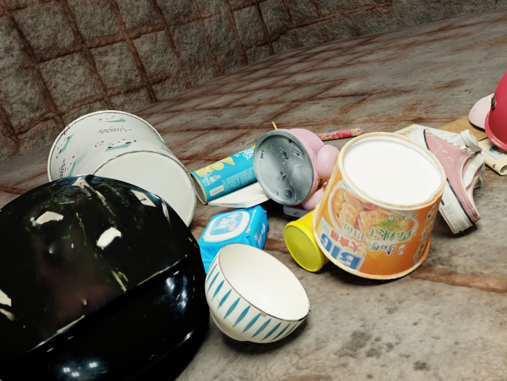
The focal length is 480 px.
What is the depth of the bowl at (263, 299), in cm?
52.4
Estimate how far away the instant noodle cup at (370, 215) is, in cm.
56.7
